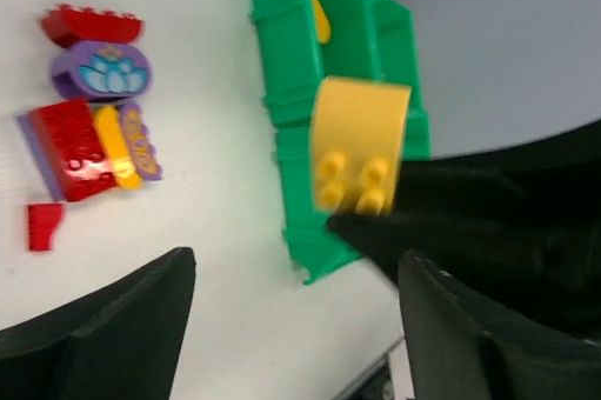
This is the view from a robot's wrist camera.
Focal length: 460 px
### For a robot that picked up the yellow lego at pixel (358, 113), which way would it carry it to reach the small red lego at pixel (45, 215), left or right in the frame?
left

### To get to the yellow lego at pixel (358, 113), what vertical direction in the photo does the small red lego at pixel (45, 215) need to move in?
up

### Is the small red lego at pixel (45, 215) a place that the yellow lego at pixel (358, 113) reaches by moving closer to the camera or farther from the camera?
farther

